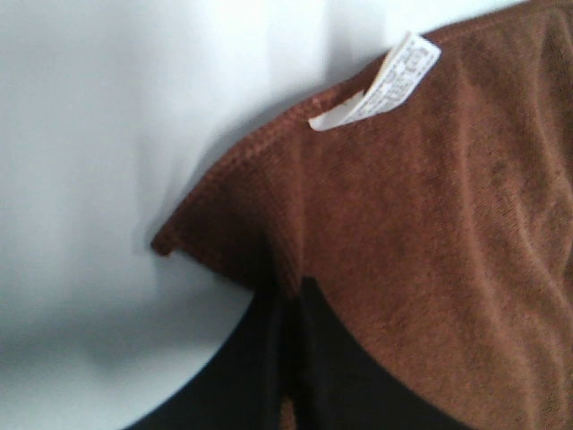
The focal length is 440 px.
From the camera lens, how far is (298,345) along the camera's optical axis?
0.094 meters

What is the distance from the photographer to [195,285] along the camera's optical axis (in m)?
0.112

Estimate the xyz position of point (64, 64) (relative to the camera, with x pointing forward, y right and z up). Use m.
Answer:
(0.092, -0.046, 0.027)

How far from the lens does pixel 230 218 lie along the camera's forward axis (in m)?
0.113

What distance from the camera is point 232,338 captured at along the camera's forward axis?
0.086 meters

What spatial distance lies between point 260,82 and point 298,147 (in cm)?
2.1

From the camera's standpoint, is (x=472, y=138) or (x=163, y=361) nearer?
(x=163, y=361)

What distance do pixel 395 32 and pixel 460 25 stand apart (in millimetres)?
35

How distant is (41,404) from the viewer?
3.81 inches

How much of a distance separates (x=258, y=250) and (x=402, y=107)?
0.228 feet

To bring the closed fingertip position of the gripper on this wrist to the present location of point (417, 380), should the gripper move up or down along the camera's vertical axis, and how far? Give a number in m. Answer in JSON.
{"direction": "down", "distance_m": 0.034}

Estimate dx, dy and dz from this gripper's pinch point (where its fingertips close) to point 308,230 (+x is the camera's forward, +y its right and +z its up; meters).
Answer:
(0.009, 0.007, 0.021)

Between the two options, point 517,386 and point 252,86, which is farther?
point 517,386

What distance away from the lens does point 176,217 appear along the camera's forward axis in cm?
10.7

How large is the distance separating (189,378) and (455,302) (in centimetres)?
10.1

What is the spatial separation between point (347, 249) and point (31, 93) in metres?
0.094

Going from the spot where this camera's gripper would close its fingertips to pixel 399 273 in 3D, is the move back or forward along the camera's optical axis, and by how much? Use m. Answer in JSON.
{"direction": "forward", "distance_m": 0.029}

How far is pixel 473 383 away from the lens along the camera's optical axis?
0.175 meters

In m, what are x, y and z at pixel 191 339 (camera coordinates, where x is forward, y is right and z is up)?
(0.113, -0.024, -0.037)

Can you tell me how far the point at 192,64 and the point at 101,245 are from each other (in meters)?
0.047

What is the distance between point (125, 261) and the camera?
102 millimetres

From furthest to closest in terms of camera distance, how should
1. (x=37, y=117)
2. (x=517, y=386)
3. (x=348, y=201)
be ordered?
(x=517, y=386)
(x=348, y=201)
(x=37, y=117)

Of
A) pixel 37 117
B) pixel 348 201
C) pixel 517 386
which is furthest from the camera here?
pixel 517 386

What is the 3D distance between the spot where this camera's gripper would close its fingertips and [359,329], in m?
0.035

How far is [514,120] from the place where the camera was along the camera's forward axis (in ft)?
0.573

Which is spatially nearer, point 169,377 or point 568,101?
point 169,377

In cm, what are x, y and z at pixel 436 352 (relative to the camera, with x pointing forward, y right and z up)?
(16.2, 5.5, -5.7)
